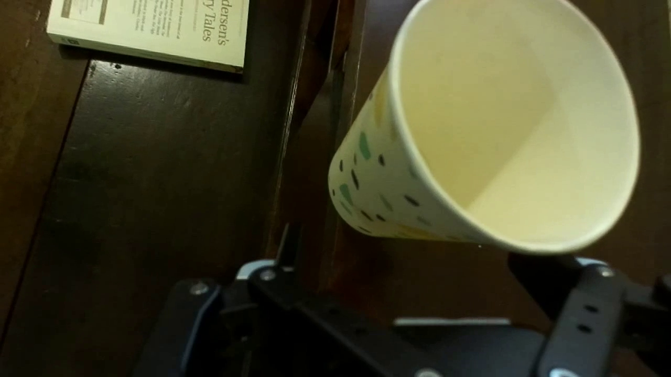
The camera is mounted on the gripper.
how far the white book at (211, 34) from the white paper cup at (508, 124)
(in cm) 40.6
